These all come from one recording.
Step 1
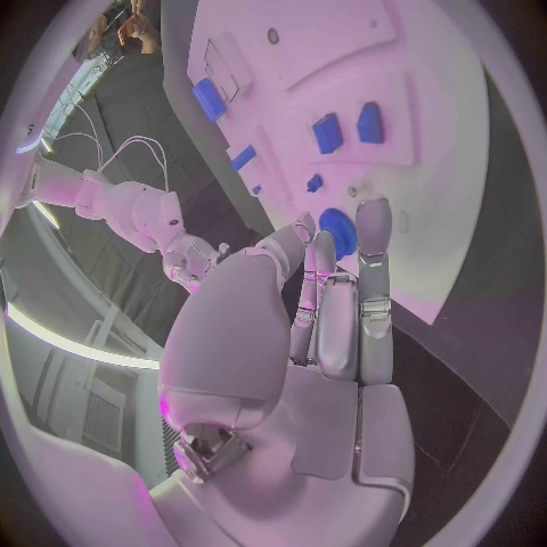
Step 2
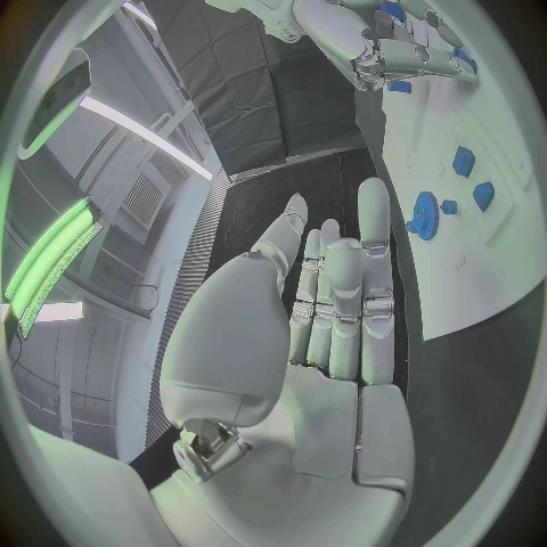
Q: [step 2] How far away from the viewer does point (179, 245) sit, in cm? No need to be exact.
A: 163 centimetres
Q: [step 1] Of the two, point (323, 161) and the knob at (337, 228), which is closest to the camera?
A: point (323, 161)
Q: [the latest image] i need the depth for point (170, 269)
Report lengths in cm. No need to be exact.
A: 154 centimetres
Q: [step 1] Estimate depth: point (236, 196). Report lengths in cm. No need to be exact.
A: 54 centimetres
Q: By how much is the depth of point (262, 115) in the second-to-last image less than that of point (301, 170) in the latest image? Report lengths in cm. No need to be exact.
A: 98 centimetres
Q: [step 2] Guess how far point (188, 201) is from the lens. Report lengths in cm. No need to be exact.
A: 192 centimetres
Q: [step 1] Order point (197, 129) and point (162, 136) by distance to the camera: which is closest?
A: point (197, 129)
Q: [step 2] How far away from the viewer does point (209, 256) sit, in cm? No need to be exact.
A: 132 centimetres
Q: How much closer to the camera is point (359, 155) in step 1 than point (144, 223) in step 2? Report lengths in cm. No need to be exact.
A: 154 centimetres
